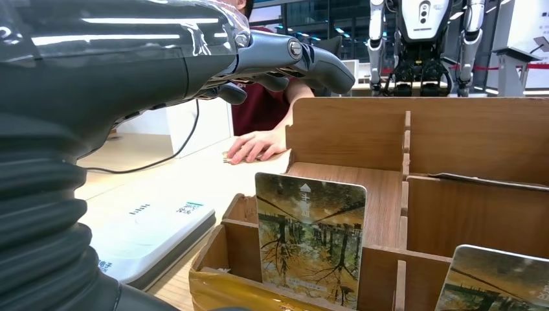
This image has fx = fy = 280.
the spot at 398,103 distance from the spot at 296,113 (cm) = 8
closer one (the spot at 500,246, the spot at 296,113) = spot at 500,246
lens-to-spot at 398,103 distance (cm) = 20
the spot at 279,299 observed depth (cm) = 12
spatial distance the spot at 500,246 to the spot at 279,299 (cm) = 12
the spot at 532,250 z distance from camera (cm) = 14
